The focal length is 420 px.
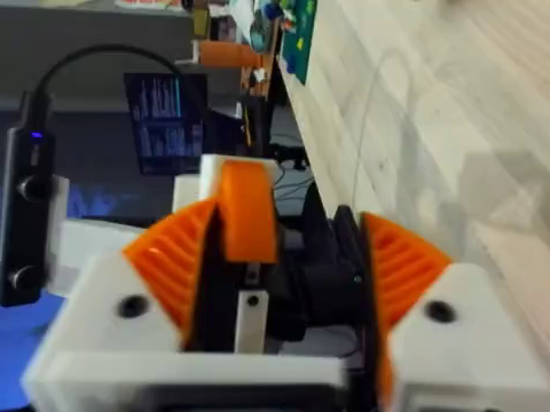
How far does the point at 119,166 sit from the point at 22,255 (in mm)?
2831

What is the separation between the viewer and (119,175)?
290.1 centimetres

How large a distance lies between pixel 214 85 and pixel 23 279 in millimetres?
2153

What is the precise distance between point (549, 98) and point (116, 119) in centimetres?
334.0

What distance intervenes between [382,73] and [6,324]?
2422mm

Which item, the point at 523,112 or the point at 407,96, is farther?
the point at 407,96

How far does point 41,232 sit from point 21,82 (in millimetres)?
3307

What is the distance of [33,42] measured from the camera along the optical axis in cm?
291.6

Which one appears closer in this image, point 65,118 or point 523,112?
point 523,112

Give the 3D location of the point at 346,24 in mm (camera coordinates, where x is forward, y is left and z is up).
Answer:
(473, -81, 207)

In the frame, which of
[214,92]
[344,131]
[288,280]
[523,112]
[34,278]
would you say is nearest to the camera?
[523,112]

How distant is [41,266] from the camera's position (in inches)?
11.66

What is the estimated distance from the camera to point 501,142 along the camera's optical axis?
246 mm

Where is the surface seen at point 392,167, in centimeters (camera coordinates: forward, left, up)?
(37.7, -10.5, 3.5)

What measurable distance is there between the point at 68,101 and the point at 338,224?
10.593ft

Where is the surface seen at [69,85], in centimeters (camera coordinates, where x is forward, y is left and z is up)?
(310.5, 153.4, 90.4)

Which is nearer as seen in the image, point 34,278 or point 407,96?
point 34,278

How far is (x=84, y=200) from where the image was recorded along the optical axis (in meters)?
2.727

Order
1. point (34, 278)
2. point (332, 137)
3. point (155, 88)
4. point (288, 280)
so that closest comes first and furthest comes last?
point (34, 278) → point (288, 280) → point (332, 137) → point (155, 88)

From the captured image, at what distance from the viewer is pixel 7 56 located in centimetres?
290.0

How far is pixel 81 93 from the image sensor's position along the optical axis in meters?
3.155

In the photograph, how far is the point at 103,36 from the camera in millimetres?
3038

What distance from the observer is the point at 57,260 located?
0.296m
